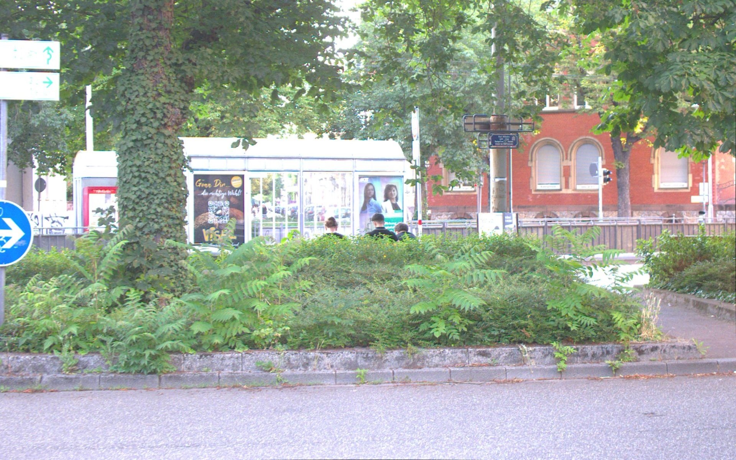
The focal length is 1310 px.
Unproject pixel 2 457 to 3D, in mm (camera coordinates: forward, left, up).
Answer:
(8017, 2219, -1410)

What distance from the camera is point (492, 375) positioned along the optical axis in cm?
1158

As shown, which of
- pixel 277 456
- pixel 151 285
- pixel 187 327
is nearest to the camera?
pixel 277 456

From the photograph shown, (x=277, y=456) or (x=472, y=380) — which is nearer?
(x=277, y=456)

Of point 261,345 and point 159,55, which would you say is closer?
point 261,345

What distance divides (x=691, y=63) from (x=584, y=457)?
7.19 meters

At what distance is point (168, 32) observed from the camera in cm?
1364

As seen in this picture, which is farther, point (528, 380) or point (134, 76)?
point (134, 76)

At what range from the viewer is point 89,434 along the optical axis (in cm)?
892

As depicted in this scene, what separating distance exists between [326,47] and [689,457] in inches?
355

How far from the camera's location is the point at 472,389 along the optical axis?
1122 cm

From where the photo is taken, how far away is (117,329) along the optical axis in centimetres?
1151

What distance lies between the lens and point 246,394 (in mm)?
11023

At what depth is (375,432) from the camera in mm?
8973

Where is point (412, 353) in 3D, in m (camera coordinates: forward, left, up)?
(11.69, -0.41, -1.13)

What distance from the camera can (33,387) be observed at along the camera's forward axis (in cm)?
1132

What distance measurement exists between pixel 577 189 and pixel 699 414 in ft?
189

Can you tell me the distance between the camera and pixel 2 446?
27.9 ft

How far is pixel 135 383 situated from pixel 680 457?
5130 mm

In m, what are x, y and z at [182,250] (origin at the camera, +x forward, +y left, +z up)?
(13.84, 1.93, -0.26)

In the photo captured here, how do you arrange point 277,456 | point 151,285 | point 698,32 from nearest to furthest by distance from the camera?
point 277,456
point 151,285
point 698,32

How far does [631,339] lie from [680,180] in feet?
175

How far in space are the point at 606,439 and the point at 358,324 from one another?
3.61 metres
